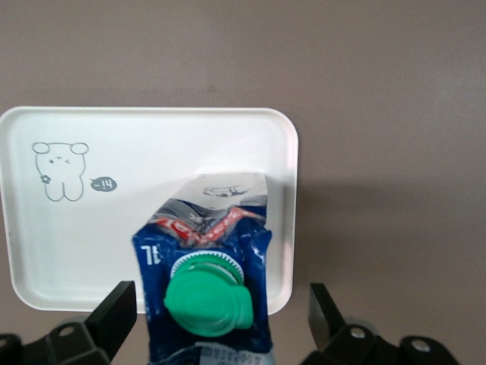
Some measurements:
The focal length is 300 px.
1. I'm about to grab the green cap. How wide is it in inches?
about 1.2in
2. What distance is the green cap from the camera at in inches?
about 4.5in
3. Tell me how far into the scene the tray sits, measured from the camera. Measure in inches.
about 12.4in
